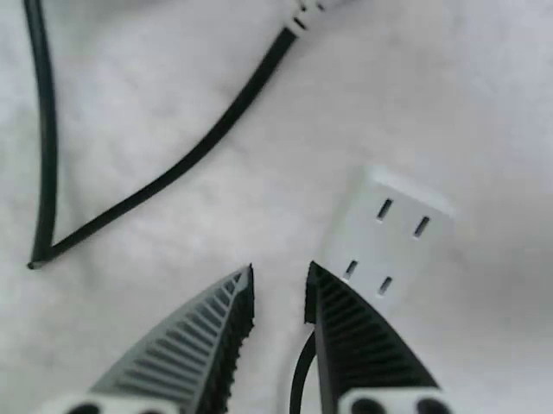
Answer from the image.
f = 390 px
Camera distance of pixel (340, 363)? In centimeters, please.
Its depth is about 8.8 centimeters.
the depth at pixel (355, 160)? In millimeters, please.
Close to 132 millimeters.
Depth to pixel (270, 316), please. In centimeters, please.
14.9 centimeters, roughly.
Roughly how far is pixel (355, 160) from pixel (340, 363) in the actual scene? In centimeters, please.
It's about 6.9 centimeters.
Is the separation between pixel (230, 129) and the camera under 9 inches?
yes
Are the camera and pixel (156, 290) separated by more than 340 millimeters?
no
